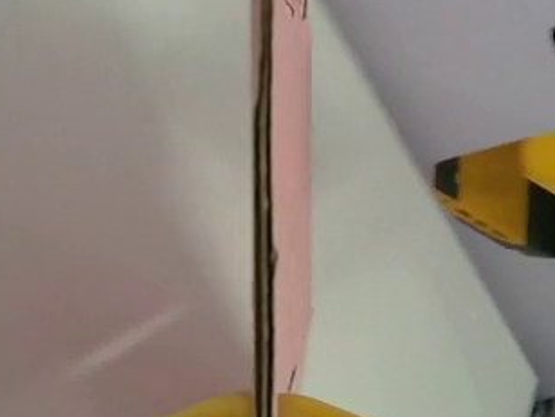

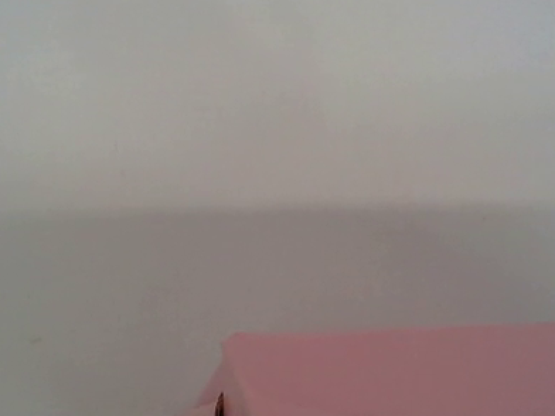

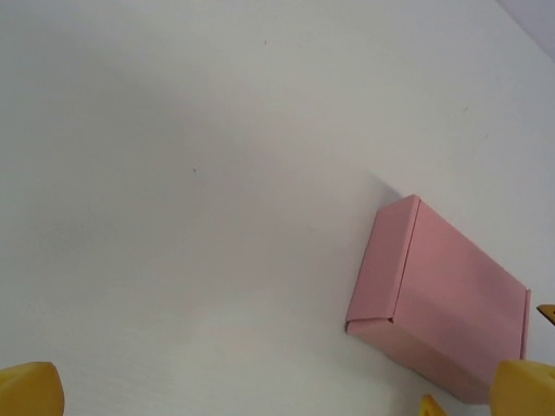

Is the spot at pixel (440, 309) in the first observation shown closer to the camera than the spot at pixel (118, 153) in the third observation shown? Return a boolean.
false

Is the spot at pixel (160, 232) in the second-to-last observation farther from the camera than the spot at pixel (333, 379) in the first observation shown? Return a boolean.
false

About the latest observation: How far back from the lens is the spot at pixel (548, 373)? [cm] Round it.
8

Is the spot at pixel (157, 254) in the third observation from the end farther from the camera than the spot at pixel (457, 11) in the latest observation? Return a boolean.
false

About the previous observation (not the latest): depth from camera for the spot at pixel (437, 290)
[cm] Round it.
23

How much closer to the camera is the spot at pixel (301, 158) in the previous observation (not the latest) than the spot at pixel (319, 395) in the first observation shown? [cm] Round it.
18

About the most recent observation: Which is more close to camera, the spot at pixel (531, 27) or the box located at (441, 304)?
box located at (441, 304)

